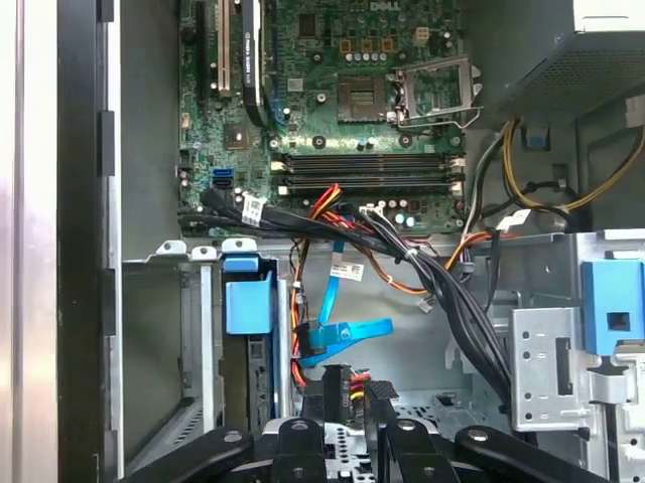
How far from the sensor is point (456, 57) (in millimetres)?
326

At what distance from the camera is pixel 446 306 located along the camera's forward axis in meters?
0.257

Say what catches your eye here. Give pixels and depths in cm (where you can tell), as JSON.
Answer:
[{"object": "motherboard", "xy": [333, 60], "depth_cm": 34.7}, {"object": "black wire connector", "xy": [339, 380]}, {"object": "blue flat cable", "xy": [348, 332]}]

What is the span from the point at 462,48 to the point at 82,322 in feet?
1.162

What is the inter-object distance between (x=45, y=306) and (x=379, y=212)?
1.005 ft

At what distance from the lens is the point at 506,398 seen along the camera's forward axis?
0.732ft

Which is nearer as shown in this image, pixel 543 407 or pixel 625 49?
pixel 543 407

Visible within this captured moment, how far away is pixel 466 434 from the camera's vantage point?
110 mm

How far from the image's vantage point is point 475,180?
342mm

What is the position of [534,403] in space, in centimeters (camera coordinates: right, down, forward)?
(10.6, 7.8, 19.6)

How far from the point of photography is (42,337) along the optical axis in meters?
0.354

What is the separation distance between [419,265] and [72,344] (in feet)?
0.675

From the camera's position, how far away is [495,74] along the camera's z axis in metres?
0.297

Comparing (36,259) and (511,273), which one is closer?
(511,273)

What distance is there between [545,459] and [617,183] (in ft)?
0.960

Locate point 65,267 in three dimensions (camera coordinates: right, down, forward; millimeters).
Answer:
(-117, 10, 182)

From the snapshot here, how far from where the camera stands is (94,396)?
181 millimetres

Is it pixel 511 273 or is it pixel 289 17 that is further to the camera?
pixel 289 17
